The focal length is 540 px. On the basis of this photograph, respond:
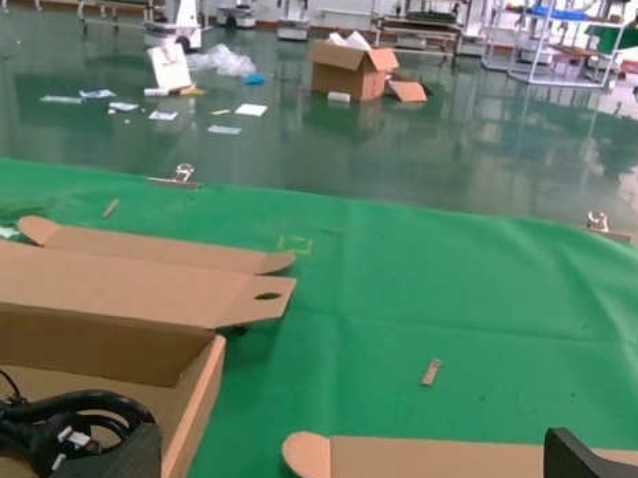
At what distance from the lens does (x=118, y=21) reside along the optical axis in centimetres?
574.8

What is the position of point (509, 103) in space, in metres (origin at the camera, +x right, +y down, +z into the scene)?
(1.579, -1.120, 4.380)

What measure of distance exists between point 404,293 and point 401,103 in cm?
388.6

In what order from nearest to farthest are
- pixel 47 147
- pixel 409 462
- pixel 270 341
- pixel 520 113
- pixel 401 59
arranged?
1. pixel 409 462
2. pixel 270 341
3. pixel 47 147
4. pixel 520 113
5. pixel 401 59

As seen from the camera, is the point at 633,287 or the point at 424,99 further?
the point at 424,99

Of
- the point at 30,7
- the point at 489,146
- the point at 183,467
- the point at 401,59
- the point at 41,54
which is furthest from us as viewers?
the point at 30,7

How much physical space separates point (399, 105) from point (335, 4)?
6.616 feet

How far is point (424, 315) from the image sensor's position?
1.721 feet

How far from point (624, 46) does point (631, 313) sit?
5.329 meters

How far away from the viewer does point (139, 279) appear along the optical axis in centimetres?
49.5

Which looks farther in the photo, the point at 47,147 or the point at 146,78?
the point at 146,78

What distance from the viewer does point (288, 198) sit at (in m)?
0.736

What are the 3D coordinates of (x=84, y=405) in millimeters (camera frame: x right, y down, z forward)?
(-145, 103, 336)

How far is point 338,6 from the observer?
5.550 meters

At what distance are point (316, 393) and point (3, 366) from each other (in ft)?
0.790

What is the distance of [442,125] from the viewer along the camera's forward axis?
12.637ft

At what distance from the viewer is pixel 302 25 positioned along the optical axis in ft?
18.350

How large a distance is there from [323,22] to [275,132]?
269.8 centimetres

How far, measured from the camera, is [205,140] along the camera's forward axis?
326.2 centimetres

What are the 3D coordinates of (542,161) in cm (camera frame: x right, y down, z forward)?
(149.9, -52.1, 356.4)

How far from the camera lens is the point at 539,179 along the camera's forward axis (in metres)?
3.275

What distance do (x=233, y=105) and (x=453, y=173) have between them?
5.442ft

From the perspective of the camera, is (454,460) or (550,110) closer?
(454,460)
